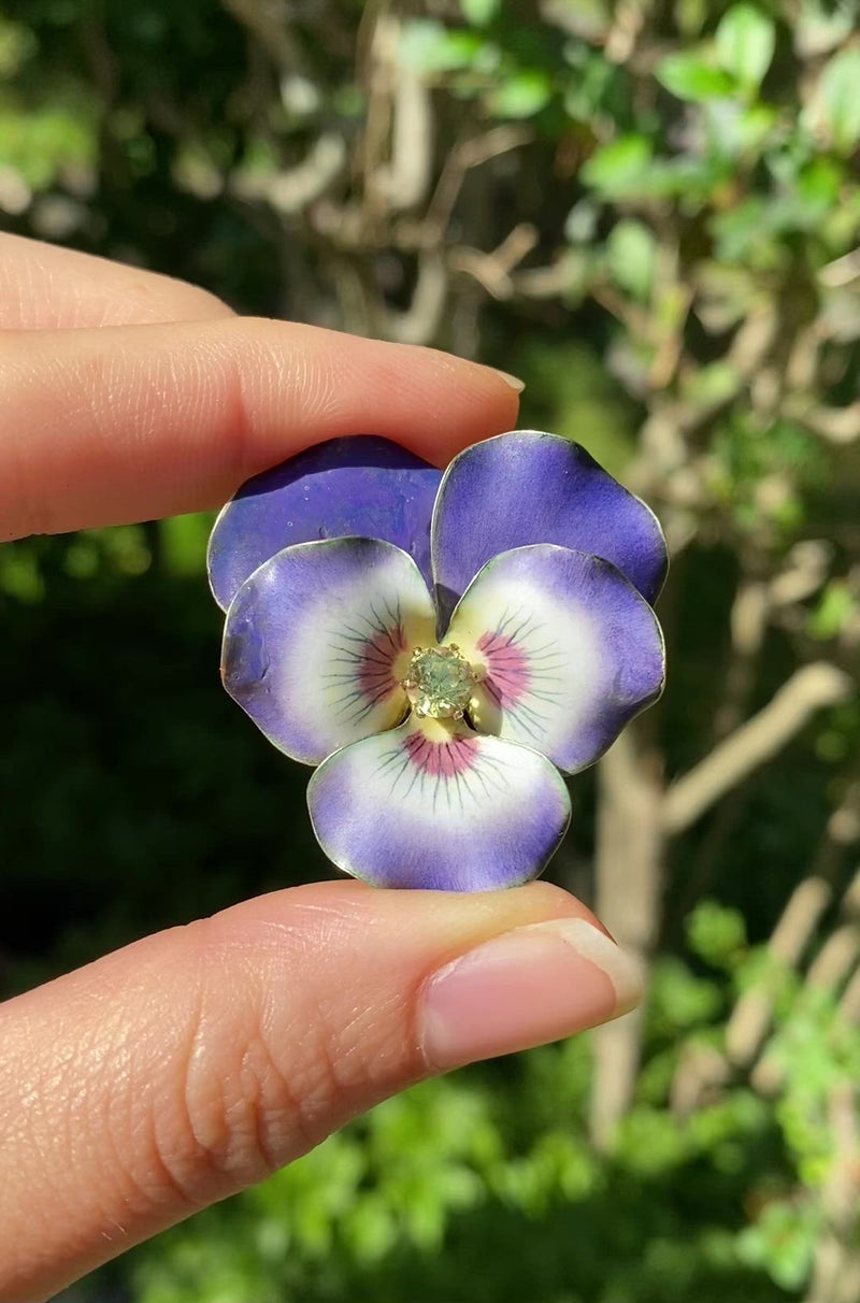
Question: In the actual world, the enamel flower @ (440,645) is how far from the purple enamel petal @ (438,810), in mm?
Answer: 13 mm

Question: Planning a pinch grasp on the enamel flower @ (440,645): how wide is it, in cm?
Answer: 3.3 cm

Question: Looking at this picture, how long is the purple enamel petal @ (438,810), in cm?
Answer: 1.9 cm

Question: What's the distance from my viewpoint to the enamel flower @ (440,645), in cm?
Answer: 11.8 cm

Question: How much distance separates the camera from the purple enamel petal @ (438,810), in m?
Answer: 0.112 m

